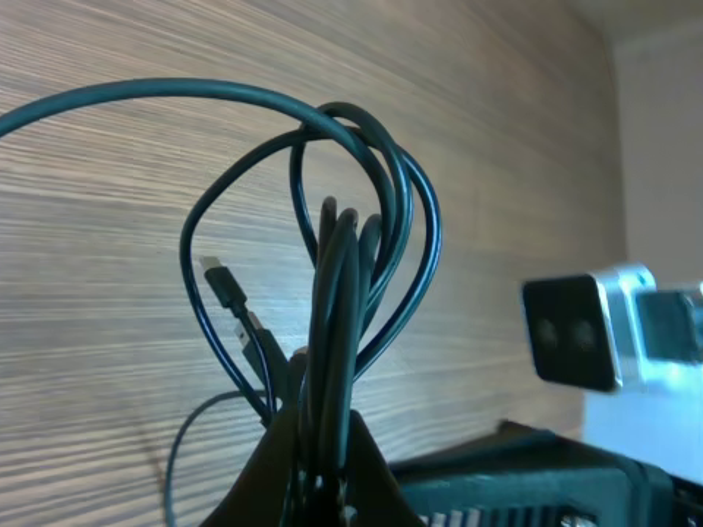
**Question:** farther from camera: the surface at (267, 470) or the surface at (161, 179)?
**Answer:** surface at (161, 179)

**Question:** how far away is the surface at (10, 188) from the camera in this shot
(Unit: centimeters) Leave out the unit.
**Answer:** 22.3

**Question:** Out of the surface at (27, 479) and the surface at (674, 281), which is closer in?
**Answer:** surface at (27, 479)

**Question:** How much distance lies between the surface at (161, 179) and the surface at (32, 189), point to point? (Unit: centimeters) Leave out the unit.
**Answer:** 6.9

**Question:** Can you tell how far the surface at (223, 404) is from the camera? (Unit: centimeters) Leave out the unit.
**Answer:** 29.7

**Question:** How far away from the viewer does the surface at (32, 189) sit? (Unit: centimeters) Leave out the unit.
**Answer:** 23.0

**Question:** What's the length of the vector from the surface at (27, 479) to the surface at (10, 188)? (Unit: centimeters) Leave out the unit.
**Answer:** 14.4

